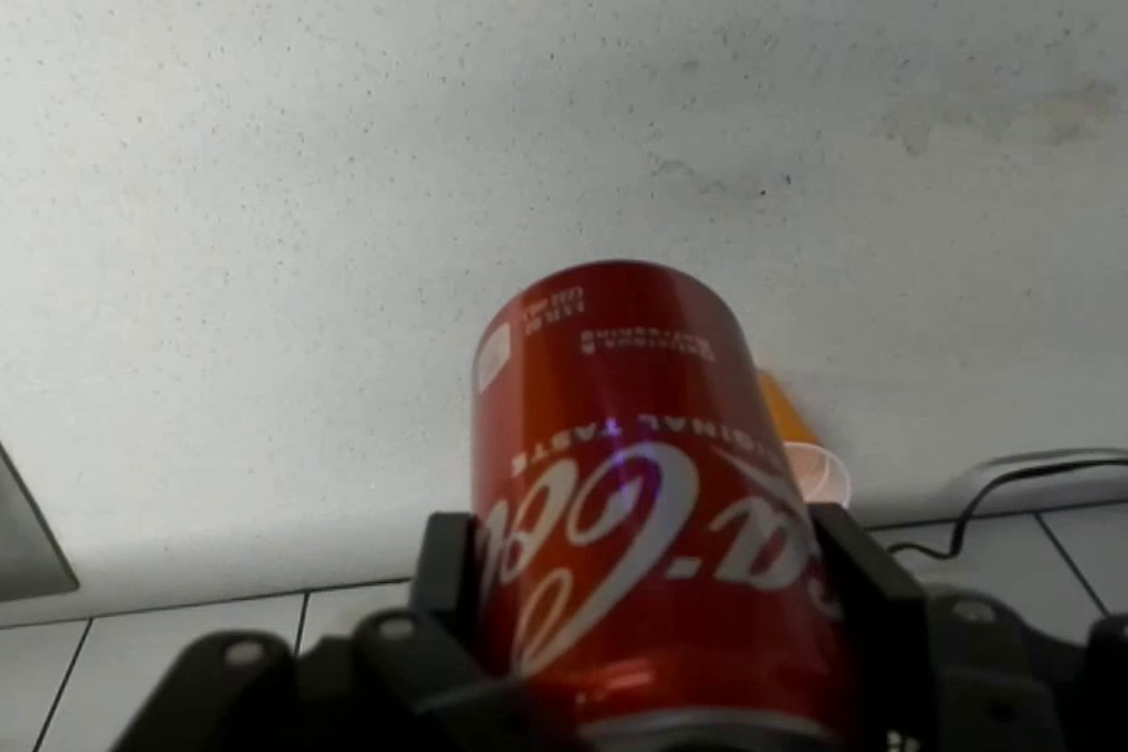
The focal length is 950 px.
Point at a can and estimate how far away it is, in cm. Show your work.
Location: (627, 388)
Opposite edges: (478, 560), (799, 490)
Apparent size = √((799 - 478)² + (560 - 490)²) = 329 px
True size ≈ 5.1 cm
Depth = focal length × true size / apparent size = 950 × 5.1 / 329 = 14.7 cm
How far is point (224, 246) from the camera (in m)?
0.633
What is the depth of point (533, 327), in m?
0.175
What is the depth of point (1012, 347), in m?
0.680
